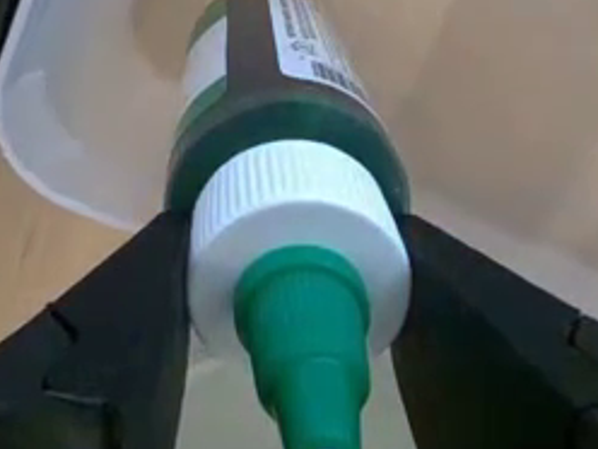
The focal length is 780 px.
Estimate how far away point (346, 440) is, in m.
0.068
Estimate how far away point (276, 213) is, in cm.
8.2
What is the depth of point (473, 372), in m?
0.076
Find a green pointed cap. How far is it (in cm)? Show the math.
Pixel: (297, 300)
Edges: (253, 368), (366, 365)
Apparent size = sqrt((366 - 253)**2 + (368 - 365)**2) = 113 px
True size ~ 1.1 cm
Distance = focal length * true size / apparent size = 780 * 1.1 / 113 = 7.6 cm
